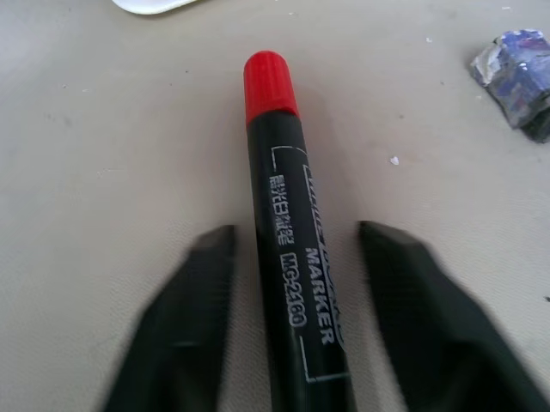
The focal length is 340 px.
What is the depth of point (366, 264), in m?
0.092
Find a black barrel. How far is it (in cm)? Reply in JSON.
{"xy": [284, 250], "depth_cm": 8.1}
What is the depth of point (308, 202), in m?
0.088
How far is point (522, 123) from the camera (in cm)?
12.2
